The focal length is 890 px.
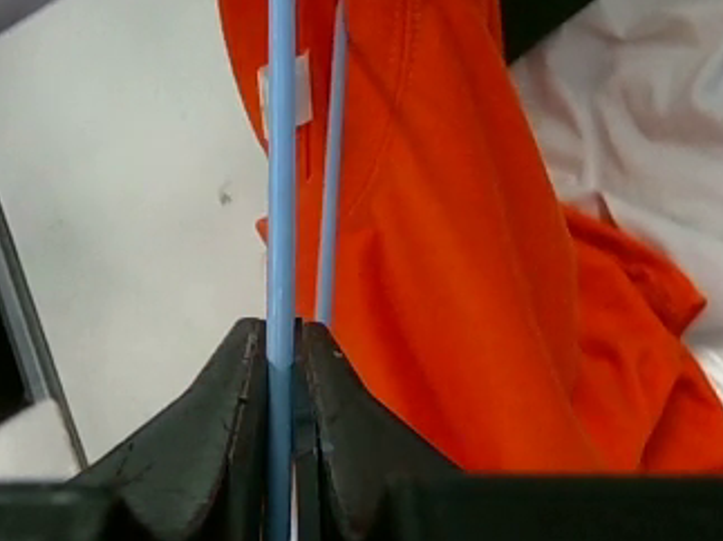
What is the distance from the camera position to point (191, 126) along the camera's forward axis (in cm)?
58.7

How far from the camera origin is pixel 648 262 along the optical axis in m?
0.423

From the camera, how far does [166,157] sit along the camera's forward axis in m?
0.578

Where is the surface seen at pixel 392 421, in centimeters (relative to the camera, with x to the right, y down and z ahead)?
(0.3, 1.7, 10.0)

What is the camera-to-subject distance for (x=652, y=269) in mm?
421

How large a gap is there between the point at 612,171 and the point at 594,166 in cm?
1.1

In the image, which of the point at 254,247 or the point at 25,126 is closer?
the point at 254,247

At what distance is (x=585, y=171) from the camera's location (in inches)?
18.95

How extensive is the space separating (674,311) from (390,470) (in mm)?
353

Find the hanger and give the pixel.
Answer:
(276, 19)

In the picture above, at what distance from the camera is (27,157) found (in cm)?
61.2

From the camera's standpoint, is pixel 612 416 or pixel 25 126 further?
pixel 25 126

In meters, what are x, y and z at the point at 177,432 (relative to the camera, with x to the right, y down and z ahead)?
(-0.020, 0.017, 0.094)

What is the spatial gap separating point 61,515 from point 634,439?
353 mm

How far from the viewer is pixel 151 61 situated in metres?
0.629

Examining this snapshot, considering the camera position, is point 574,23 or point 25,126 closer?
point 574,23

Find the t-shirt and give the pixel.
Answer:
(444, 197)

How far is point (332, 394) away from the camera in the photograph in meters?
0.108

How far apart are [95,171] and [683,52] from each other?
1.220 ft
